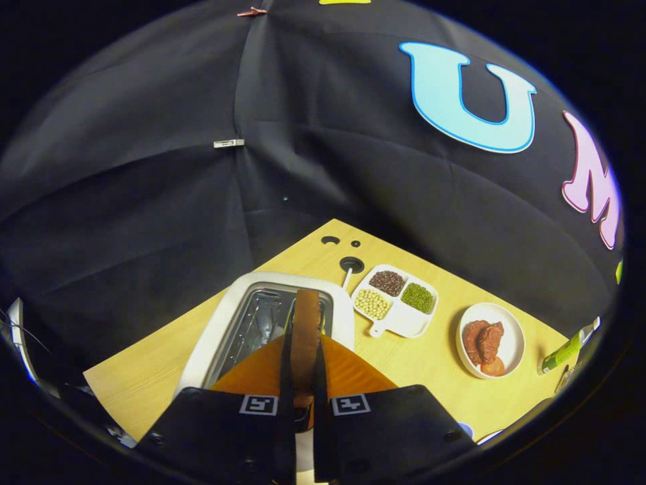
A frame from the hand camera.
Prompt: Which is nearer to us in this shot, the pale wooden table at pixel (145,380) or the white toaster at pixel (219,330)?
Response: the white toaster

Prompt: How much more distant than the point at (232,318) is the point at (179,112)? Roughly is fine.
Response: about 203 millimeters

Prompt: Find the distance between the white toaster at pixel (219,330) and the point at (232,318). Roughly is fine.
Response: about 18 millimeters

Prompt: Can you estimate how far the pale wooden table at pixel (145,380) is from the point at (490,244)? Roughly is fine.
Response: about 719 millimeters

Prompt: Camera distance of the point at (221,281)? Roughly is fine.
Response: about 714 millimeters

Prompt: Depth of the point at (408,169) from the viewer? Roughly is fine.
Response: about 445 millimeters

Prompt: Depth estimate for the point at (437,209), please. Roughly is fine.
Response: about 453 millimeters

